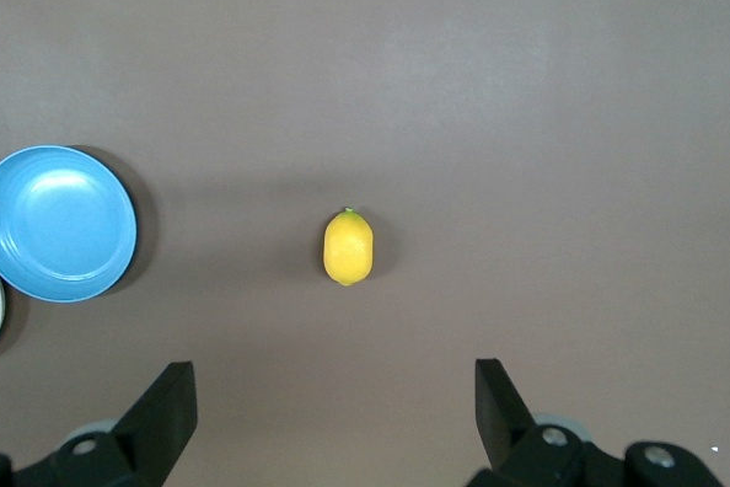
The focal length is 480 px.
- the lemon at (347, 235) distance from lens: 55.2 centimeters
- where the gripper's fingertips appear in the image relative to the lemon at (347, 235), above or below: below
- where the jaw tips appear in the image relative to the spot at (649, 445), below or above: above
